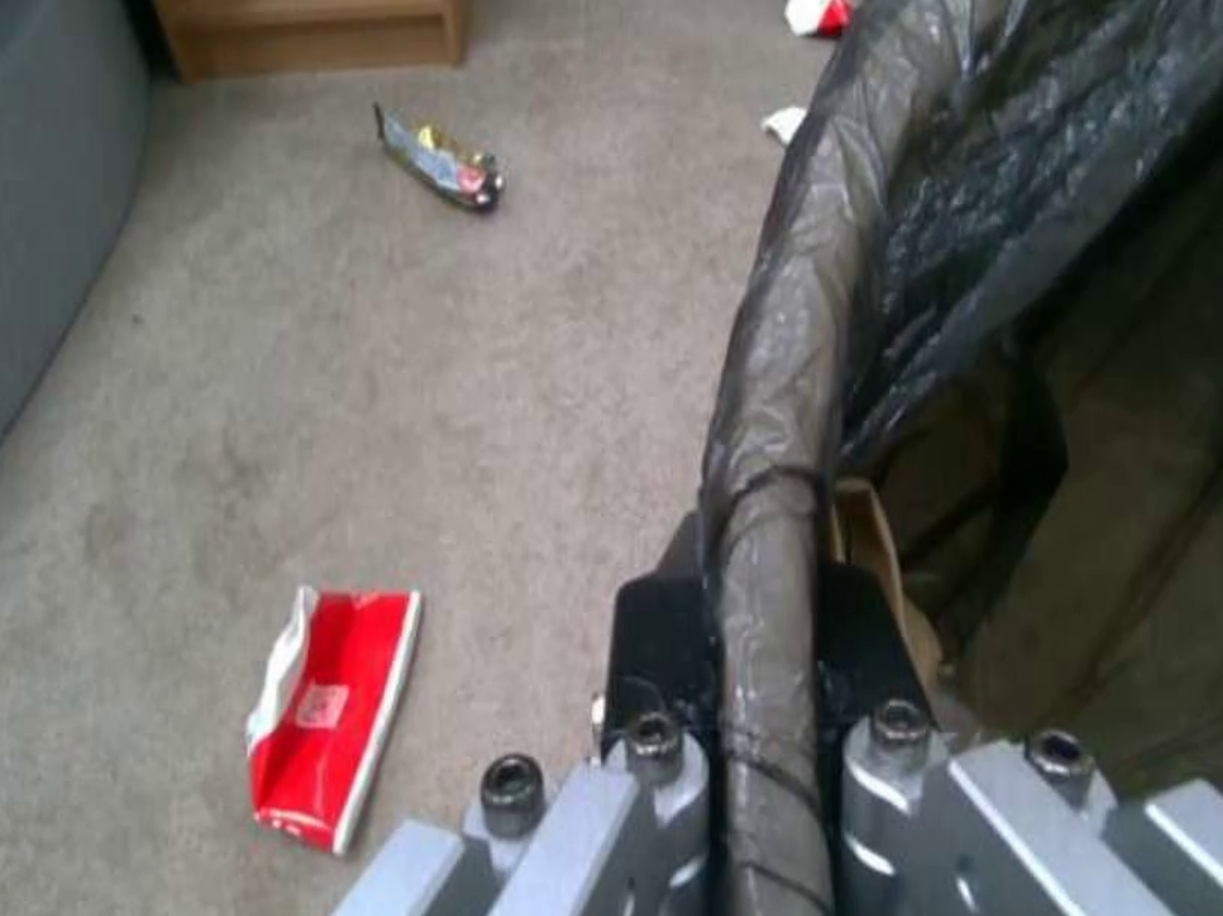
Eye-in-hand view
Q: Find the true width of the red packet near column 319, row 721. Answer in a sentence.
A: The red packet near column 319, row 721 is approximately 0.084 m in width.
